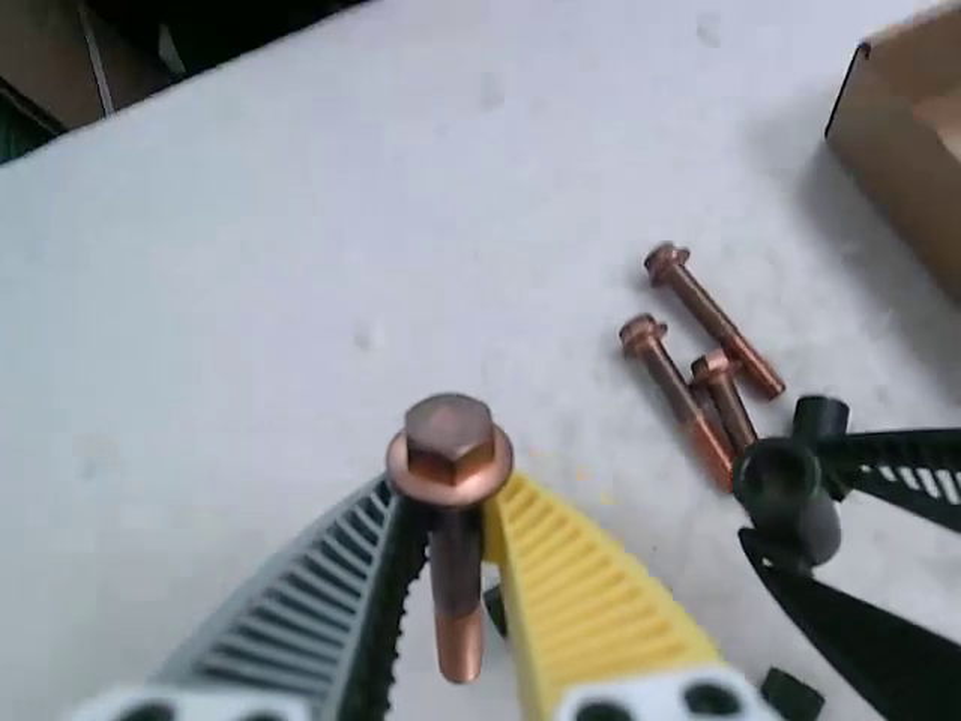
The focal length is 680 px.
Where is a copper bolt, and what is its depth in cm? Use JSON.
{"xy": [641, 334], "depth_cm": 28.5}
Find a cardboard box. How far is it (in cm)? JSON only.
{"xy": [892, 131], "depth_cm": 27.5}
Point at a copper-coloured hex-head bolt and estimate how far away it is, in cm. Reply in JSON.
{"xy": [448, 458], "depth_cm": 10.7}
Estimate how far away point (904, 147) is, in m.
0.270
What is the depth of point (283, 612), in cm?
8.6
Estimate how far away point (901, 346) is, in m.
0.268
